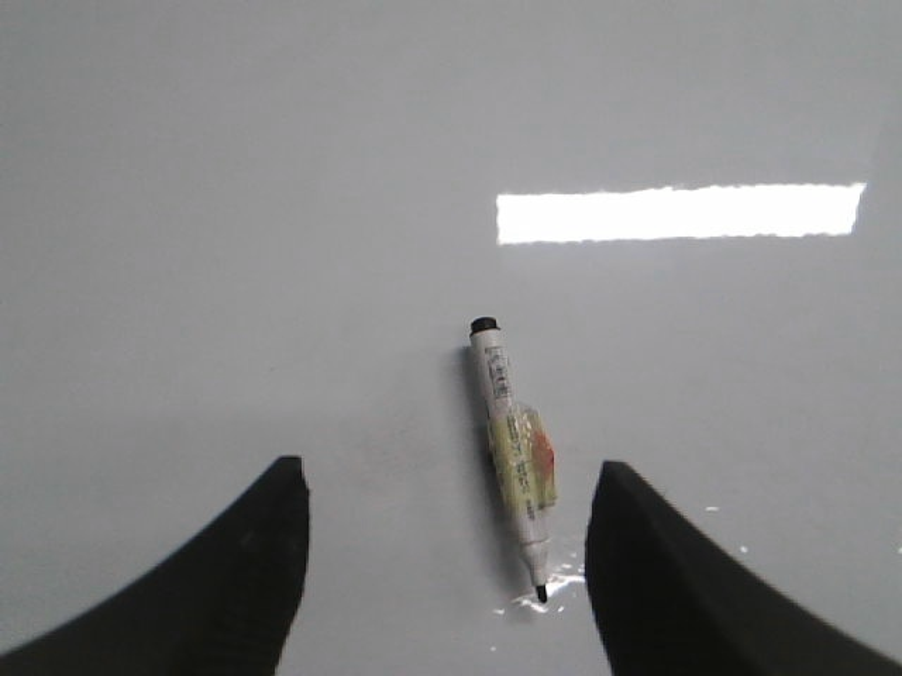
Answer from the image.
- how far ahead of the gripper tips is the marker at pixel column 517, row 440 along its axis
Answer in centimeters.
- about 18.2 cm
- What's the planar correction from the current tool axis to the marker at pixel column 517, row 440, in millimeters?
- 33 mm right and 97 mm down
